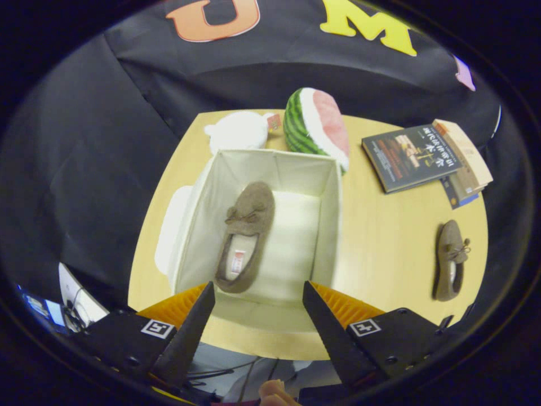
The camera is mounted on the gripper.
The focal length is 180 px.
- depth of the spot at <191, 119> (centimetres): 70.0
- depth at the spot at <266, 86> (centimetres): 52.4
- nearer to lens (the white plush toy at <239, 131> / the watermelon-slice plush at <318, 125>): watermelon-slice plush
